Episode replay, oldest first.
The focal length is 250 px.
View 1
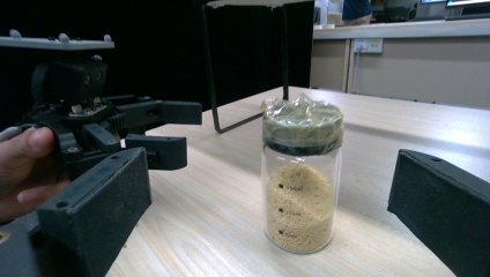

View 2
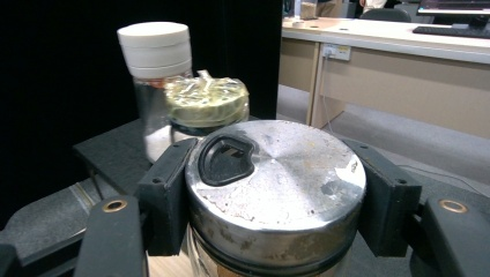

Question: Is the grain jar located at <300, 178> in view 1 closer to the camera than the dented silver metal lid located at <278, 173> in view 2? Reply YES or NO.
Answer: NO

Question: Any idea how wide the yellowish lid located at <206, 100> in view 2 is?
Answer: about 1.3 inches

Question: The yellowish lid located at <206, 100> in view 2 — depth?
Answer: about 6.0 inches

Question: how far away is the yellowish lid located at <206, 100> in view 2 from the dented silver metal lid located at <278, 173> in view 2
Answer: about 3.5 inches

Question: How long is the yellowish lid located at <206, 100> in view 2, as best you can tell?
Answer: about 2.0 inches

